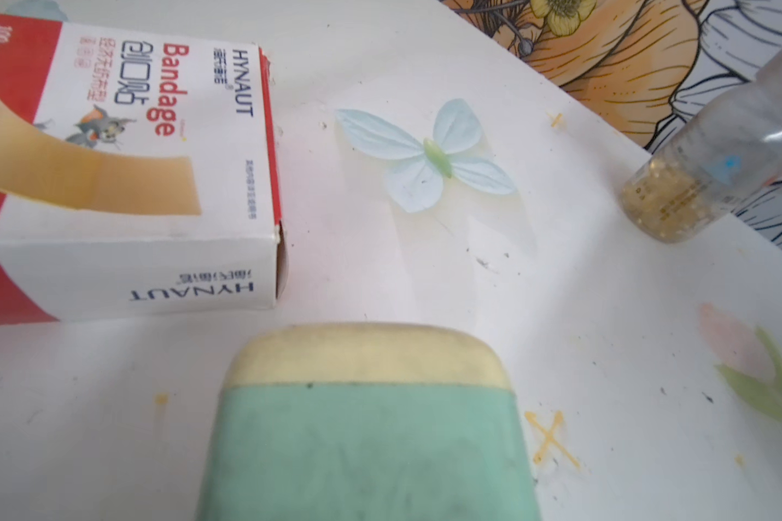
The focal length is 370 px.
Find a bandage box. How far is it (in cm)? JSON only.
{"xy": [68, 171], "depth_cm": 11.4}
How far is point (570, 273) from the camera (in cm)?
20.5
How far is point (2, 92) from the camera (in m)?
0.123
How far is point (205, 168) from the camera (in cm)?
12.6
